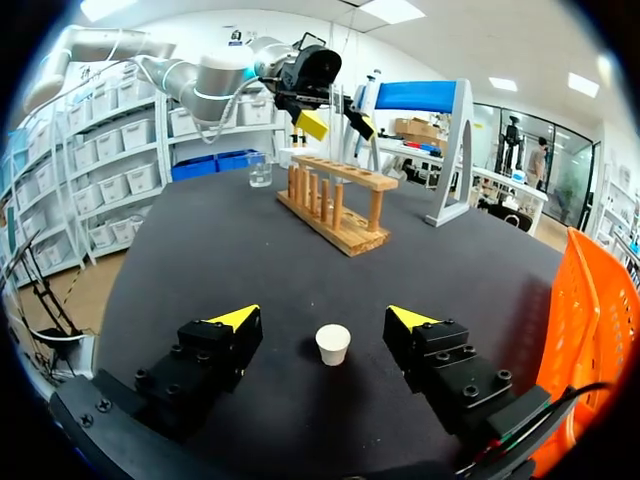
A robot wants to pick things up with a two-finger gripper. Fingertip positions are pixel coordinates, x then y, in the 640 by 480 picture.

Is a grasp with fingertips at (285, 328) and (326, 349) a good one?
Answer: No

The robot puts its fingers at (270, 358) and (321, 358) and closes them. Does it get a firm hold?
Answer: No

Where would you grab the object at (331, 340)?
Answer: [[302, 348], [362, 352]]

